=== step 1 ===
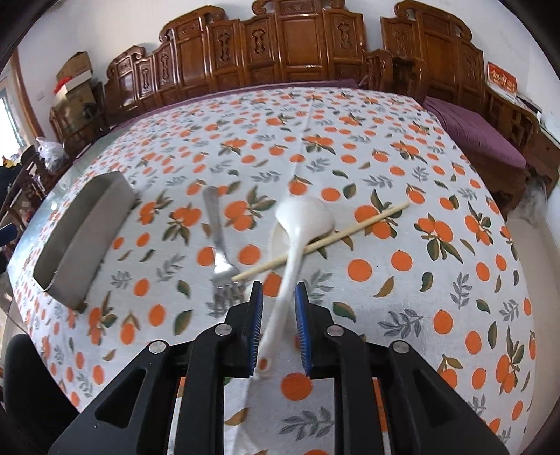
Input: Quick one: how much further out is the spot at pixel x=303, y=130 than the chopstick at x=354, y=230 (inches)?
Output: 5.6 inches
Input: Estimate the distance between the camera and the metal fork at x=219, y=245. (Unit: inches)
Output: 8.1 inches
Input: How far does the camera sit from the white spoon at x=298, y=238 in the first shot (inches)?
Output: 7.2 inches
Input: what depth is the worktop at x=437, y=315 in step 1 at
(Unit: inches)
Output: 5.2 inches
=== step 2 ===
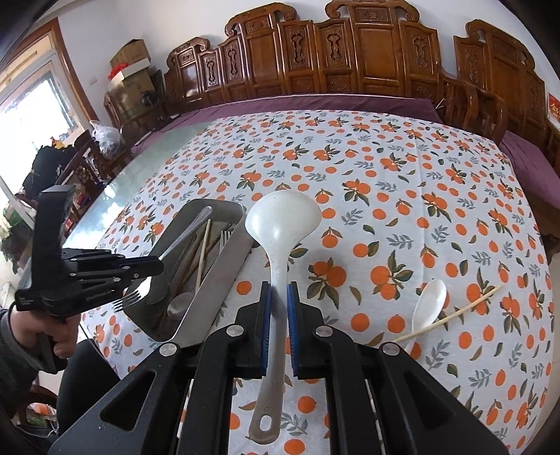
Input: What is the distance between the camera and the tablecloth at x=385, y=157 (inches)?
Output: 14.7 inches
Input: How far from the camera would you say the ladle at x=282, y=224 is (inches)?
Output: 5.7 inches
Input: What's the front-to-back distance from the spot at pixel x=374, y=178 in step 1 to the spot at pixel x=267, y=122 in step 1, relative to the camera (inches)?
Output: 5.4 inches
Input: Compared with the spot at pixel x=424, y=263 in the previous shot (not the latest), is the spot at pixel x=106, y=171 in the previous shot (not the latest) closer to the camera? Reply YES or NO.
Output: NO
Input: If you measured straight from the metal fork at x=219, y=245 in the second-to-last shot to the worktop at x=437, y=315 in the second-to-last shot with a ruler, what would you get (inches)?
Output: 8.2 inches
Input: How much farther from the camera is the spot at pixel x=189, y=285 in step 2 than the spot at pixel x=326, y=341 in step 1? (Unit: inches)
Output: 8.4 inches
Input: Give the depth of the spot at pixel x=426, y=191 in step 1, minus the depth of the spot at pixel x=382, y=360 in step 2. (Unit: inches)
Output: 6.0 inches
